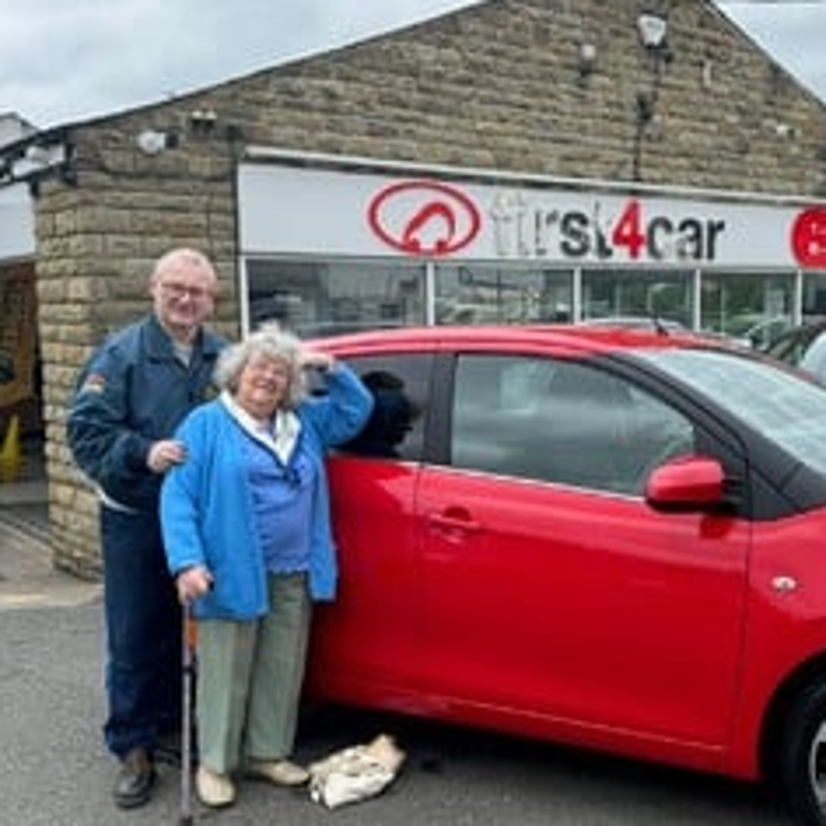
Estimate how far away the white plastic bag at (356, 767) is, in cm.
399.8
